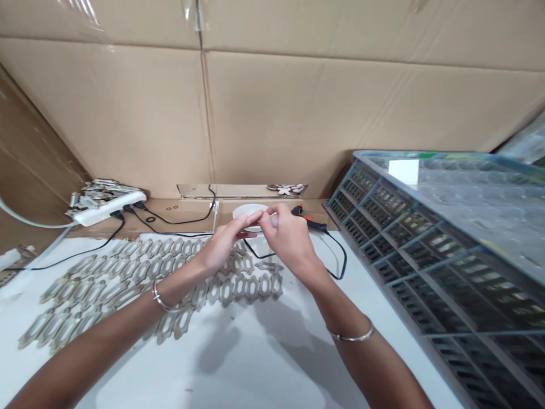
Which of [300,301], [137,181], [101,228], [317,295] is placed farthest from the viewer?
[137,181]

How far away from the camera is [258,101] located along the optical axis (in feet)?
1.217

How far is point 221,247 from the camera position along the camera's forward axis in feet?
0.697

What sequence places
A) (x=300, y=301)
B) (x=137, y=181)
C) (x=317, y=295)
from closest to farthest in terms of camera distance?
(x=317, y=295) < (x=300, y=301) < (x=137, y=181)

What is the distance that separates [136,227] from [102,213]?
9.9 cm

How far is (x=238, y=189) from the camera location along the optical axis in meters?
0.671

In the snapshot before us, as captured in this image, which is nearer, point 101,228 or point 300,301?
point 300,301

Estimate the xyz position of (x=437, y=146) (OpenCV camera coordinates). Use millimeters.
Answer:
(436, -206, 547)

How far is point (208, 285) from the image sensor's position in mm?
340

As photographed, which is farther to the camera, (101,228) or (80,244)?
(101,228)

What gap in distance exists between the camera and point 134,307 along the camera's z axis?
0.193 meters

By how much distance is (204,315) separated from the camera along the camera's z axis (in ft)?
0.977

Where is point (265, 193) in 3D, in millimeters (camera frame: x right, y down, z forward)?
(-30, -55, 659)

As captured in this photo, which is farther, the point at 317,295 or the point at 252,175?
the point at 252,175

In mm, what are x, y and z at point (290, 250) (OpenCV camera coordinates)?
(22, 81, 241)

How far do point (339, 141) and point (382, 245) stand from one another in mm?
345

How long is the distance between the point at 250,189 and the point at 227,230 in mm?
470

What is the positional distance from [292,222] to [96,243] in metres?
0.475

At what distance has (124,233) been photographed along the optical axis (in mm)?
406

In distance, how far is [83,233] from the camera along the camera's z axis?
392 millimetres

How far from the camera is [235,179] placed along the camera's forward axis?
538 mm

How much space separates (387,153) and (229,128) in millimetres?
413

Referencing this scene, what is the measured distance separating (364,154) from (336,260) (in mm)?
356
